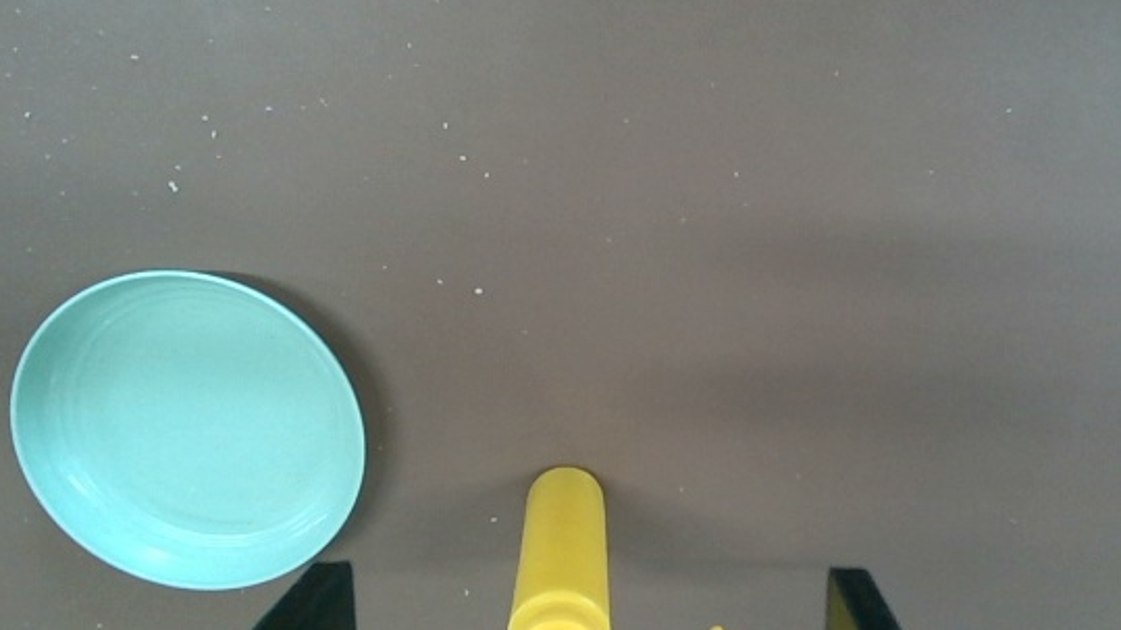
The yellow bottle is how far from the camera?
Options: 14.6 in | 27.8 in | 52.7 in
14.6 in
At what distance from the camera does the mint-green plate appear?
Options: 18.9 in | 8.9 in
18.9 in
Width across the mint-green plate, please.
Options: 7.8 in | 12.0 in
7.8 in
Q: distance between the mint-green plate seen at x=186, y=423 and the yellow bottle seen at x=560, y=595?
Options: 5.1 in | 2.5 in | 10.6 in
10.6 in
